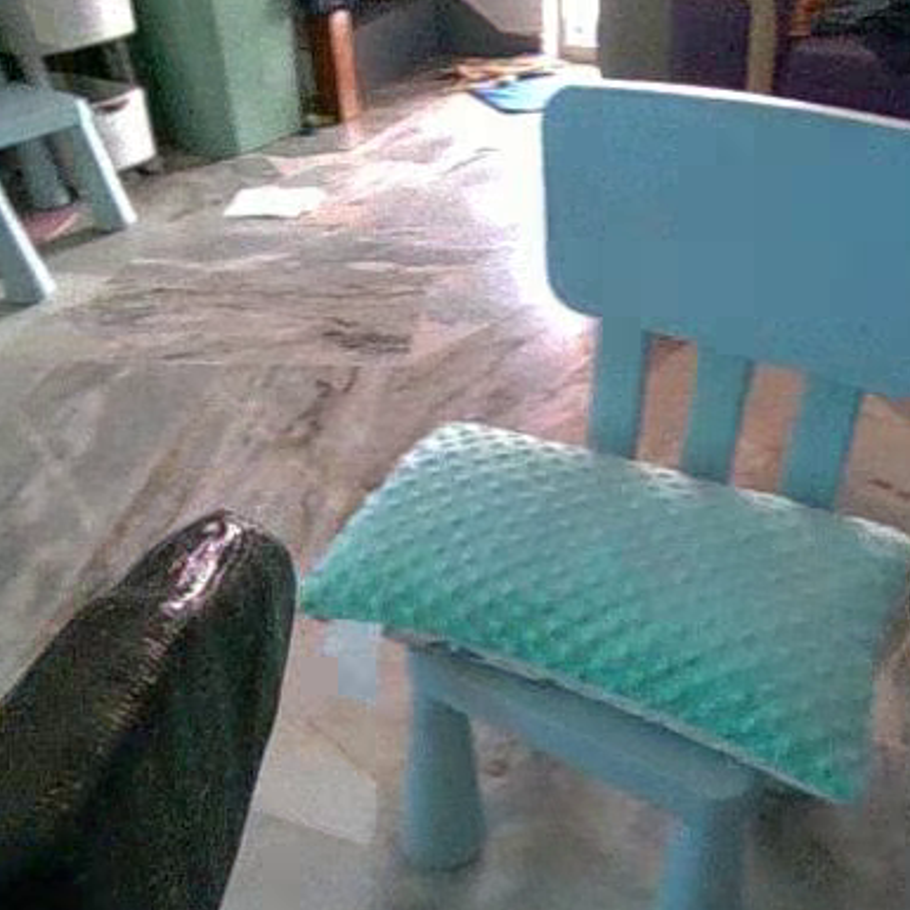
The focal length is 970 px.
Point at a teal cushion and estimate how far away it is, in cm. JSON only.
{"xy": [724, 613], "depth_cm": 66.7}
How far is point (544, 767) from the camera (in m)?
1.008
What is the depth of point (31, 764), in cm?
6.2
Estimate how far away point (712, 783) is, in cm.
64.1
